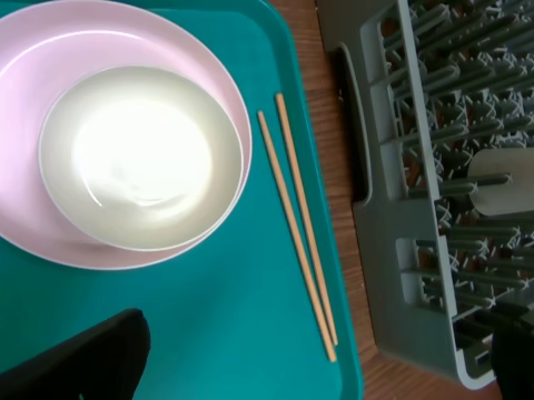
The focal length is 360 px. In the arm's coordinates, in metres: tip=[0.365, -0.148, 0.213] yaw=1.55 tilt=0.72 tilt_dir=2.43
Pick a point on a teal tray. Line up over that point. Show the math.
Teal tray: at (223, 301)
Where the gripper would land: (185, 260)
Gap right in the picture ≈ 0.031 m
Gap up in the picture ≈ -0.034 m
Picture right, in the arm's axes = (cos(yaw), sin(yaw)) = (cos(1.55), sin(1.55)) = (0.021, 1.000)
Picture up, in the arm's axes = (-sin(yaw), cos(yaw)) = (-1.000, 0.021)
Move = gap right × picture right + gap up × picture up = 0.031 × (0.021, 1.000) + (-0.034) × (-1.000, 0.021) = (0.035, 0.030) m
Target = tip + move = (0.365, -0.148) + (0.035, 0.030) = (0.400, -0.118) m
Length of the move = √(0.035² + 0.030²) = 0.046 m
Already lined up (within 0.02 m)? 0.046 ≥ 0.02, so no
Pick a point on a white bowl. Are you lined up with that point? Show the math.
White bowl: at (140, 159)
Where the gripper would land: (185, 260)
Gap right in the picture ≈ -0.035 m
Gap up in the picture ≈ 0.075 m
Picture right, in the arm's axes = (cos(yaw), sin(yaw)) = (cos(1.55), sin(1.55)) = (0.021, 1.000)
Picture up, in the arm's axes = (-sin(yaw), cos(yaw)) = (-1.000, 0.021)
Move = gap right × picture right + gap up × picture up = -0.035 × (0.021, 1.000) + 0.075 × (-1.000, 0.021) = (-0.076, -0.033) m
Target = tip + move = (0.365, -0.148) + (-0.076, -0.033) = (0.289, -0.181) m
Length of the move = √((-0.076)² + (-0.033)²) = 0.083 m
Lined up (within 0.02 m)? 0.083 ≥ 0.02, so no
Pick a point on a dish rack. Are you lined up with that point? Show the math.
Dish rack: at (482, 73)
Where the gripper would land: (185, 260)
Gap right in the picture ≈ 0.259 m
Gap up in the picture ≈ 0.181 m
Picture right, in the arm's axes = (cos(yaw), sin(yaw)) = (cos(1.55), sin(1.55)) = (0.021, 1.000)
Picture up, in the arm's axes = (-sin(yaw), cos(yaw)) = (-1.000, 0.021)
Move = gap right × picture right + gap up × picture up = 0.259 × (0.021, 1.000) + 0.181 × (-1.000, 0.021) = (-0.176, 0.263) m
Target = tip + move = (0.365, -0.148) + (-0.176, 0.263) = (0.189, 0.115) m
Length of the move = √((-0.176)² + 0.263²) = 0.316 m
Lined up (within 0.02 m)? 0.316 ≥ 0.02, so no
